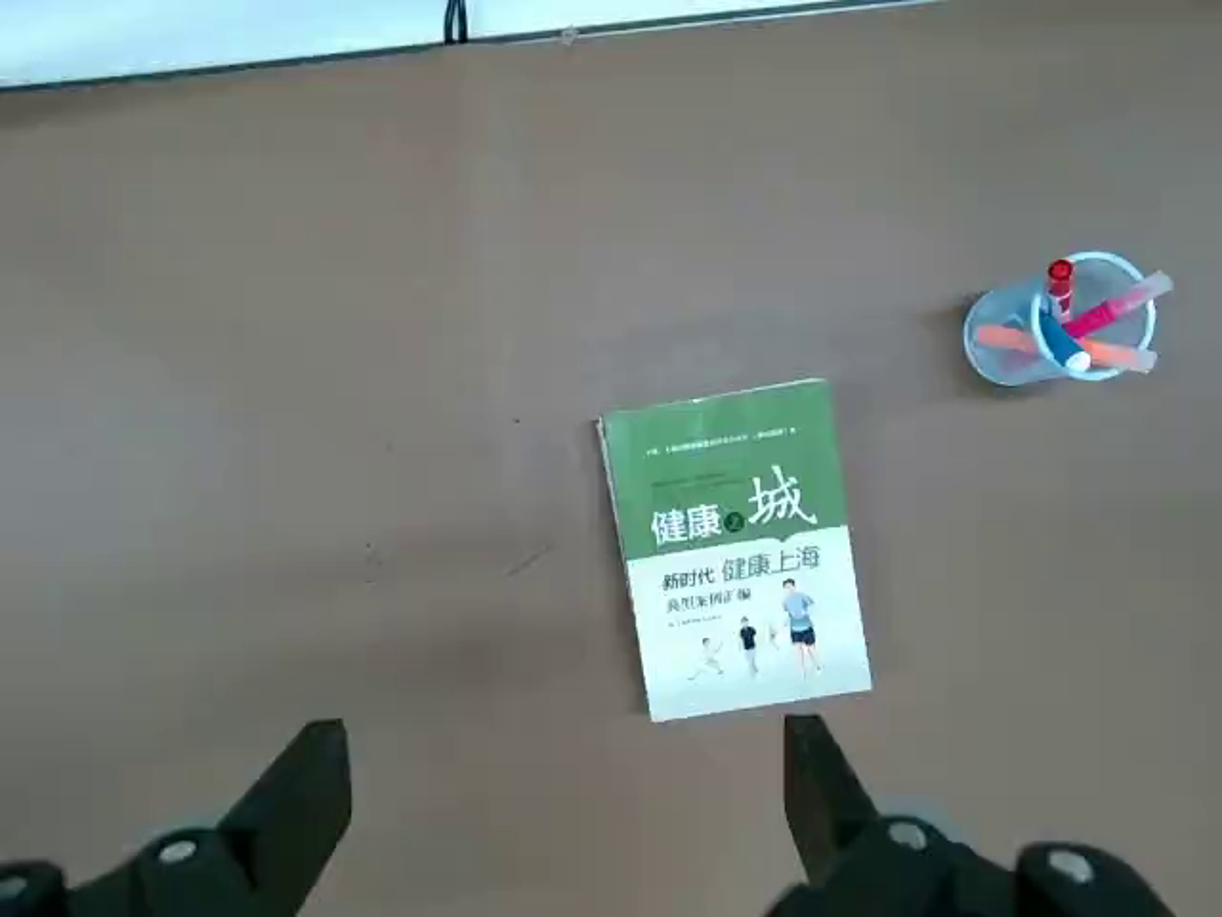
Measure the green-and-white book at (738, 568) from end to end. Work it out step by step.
True size ≈ 24.2 cm
Opposite edges: (711, 395), (761, 706)
Size in pixels = √((761 − 711)² + (706 − 395)²) = 315 px
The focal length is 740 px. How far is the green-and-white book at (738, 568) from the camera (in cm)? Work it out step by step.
Distance from the camera = focal length × true size ÷ size in pixels = 740 × 24.2 ÷ 315 = 56.9 cm
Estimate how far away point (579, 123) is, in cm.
59.8
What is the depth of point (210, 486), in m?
0.59
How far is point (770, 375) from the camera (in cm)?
60.5
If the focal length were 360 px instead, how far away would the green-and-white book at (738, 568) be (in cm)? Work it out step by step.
Distance from the camera = focal length × true size ÷ size in pixels = 360 × 24.2 ÷ 315 = 27.7 cm
